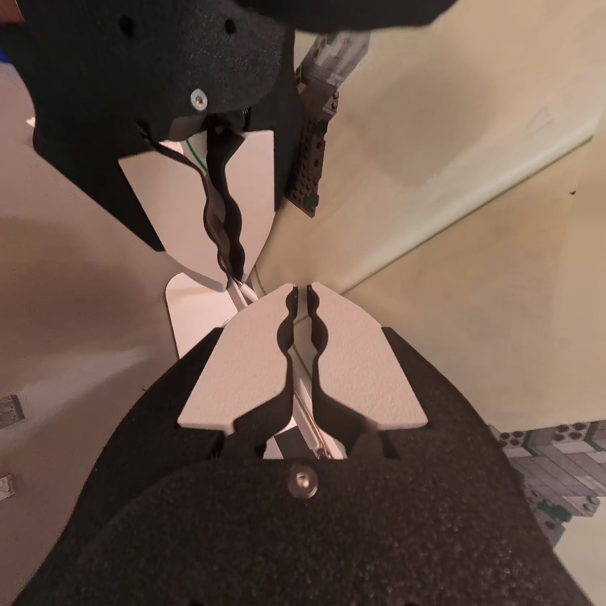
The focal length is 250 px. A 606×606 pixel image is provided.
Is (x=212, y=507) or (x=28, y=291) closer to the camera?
(x=212, y=507)

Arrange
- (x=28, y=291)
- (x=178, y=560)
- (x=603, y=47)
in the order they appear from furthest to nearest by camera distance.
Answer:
(x=28, y=291)
(x=603, y=47)
(x=178, y=560)

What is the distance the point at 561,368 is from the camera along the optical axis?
3.44 inches

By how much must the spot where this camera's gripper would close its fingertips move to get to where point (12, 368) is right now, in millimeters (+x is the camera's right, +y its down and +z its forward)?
(-277, 71, 99)

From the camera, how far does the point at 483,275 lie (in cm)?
9.6

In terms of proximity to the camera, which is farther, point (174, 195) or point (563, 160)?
point (174, 195)

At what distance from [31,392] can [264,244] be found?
280mm

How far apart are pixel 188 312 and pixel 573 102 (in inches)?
13.16

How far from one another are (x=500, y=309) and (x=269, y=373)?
8.7cm

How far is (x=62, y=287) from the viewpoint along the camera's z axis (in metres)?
0.279

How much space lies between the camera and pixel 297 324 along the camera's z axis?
0.154 m

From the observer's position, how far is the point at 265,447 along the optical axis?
0.969ft

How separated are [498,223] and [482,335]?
42mm

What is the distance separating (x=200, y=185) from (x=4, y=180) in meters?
0.364

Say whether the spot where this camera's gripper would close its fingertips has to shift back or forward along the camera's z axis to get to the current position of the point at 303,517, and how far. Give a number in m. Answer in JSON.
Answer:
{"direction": "back", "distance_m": 0.099}

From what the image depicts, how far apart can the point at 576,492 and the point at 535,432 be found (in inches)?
1.00

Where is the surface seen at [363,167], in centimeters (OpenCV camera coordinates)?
(2.8, -6.2, 11.6)

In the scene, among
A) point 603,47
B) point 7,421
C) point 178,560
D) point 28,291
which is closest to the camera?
point 178,560

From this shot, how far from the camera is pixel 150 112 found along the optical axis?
3.22 inches

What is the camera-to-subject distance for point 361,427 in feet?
0.214

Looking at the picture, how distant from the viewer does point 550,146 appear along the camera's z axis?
0.081 metres

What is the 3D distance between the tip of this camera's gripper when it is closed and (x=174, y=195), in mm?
75

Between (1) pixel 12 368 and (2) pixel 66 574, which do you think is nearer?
(2) pixel 66 574

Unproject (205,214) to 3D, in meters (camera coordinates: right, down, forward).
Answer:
(-0.046, -0.042, 0.120)

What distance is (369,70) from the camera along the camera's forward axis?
0.108 metres

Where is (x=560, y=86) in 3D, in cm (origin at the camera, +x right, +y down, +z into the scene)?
(7.8, -6.6, 7.8)

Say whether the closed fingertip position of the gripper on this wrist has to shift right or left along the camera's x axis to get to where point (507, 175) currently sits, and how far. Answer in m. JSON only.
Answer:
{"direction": "right", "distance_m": 0.071}
